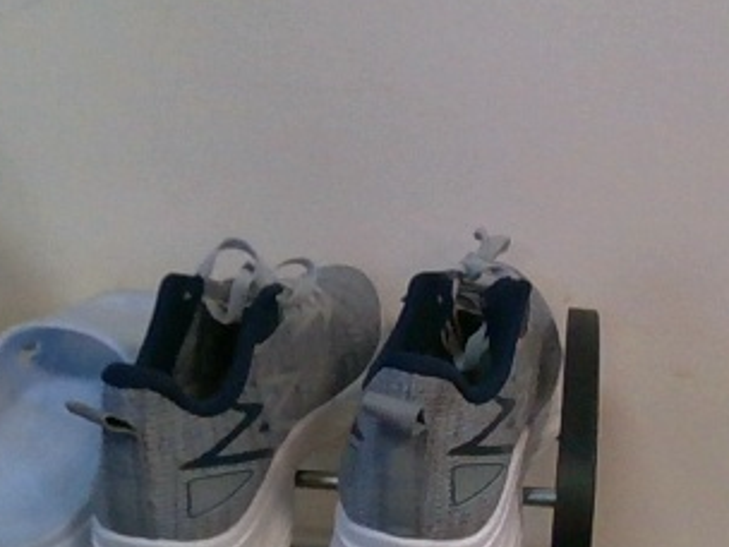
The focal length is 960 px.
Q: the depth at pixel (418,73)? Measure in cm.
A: 55.0 cm
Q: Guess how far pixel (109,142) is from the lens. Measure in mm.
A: 605 mm
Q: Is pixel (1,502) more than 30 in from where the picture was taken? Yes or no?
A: No
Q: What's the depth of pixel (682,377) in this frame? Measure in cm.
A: 58.6 cm
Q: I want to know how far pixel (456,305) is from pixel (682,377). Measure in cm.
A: 19.4 cm
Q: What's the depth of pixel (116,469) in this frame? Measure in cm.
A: 40.6 cm
